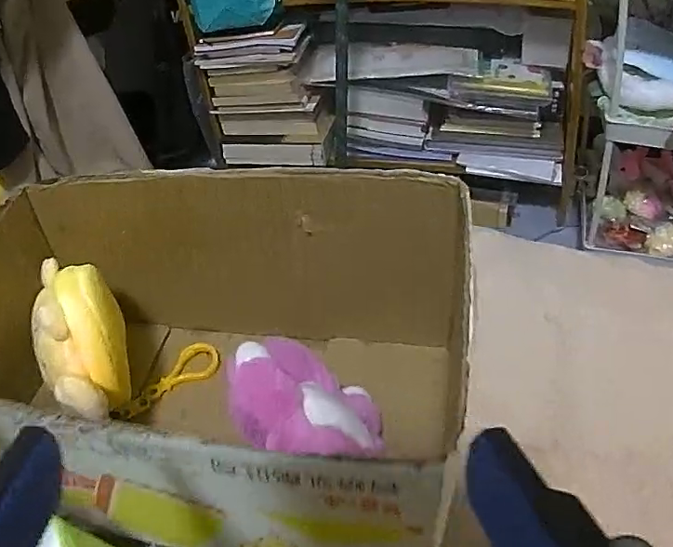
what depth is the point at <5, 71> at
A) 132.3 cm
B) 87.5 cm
B
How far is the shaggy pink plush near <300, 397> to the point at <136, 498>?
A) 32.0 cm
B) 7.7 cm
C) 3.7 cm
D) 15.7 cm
B
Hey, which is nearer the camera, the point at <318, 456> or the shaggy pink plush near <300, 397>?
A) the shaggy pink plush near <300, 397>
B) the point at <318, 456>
B
